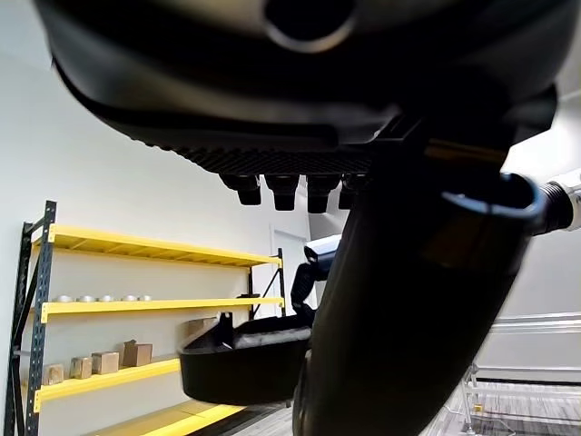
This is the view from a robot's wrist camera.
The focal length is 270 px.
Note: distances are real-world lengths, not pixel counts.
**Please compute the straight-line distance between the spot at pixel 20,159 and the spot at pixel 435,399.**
178.7 cm

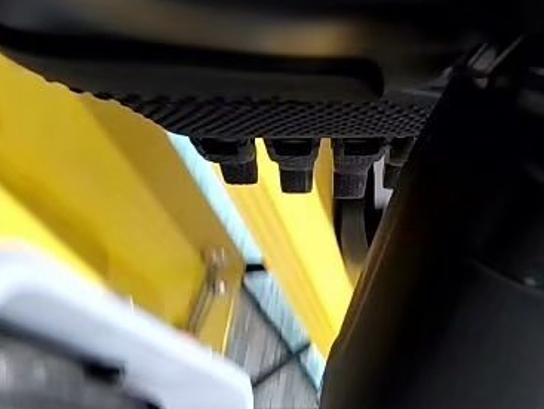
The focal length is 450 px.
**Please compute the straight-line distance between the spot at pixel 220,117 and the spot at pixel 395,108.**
3.3 cm

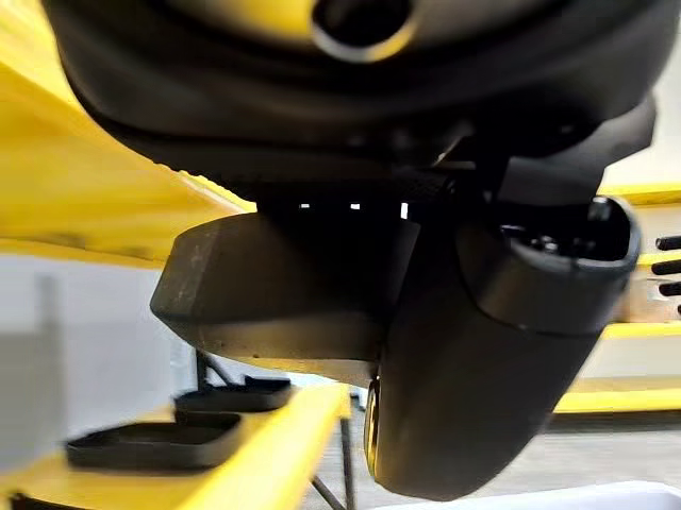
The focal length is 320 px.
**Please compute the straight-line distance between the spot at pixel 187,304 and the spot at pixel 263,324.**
4.4 cm

